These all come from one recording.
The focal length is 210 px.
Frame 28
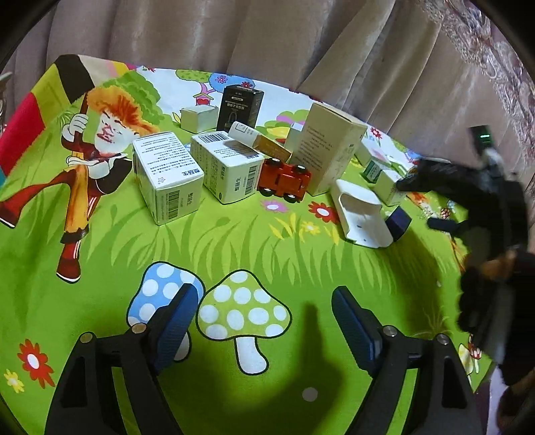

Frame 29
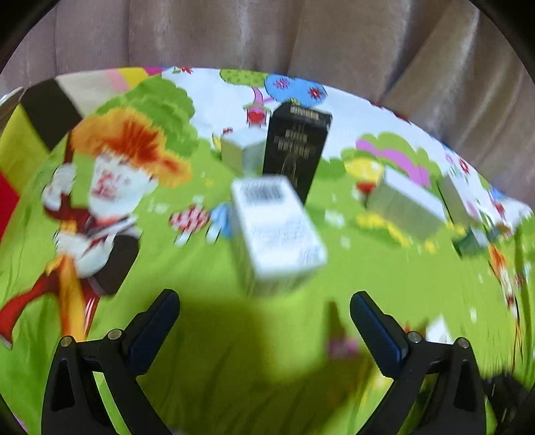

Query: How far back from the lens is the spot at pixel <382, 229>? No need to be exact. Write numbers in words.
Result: one hundred eighty-one millimetres
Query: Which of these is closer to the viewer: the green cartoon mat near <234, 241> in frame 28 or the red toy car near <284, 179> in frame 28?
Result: the green cartoon mat
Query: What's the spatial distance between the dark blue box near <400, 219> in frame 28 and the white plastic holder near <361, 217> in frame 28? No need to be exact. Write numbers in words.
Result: fifty-three millimetres
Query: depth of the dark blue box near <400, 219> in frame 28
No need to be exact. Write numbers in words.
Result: two hundred thirteen millimetres
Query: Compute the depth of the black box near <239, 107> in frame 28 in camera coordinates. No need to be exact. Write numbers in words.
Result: two hundred five millimetres
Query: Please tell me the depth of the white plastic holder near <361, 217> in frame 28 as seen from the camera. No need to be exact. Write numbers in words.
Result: two hundred twenty-four millimetres
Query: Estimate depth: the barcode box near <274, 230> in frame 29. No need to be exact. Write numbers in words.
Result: one hundred ten millimetres
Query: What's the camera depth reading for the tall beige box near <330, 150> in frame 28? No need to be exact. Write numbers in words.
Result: one hundred ninety millimetres
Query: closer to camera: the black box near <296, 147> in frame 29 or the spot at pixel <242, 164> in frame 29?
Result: the black box near <296, 147> in frame 29
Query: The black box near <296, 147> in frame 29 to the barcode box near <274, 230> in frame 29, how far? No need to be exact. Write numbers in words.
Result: fifty-eight millimetres
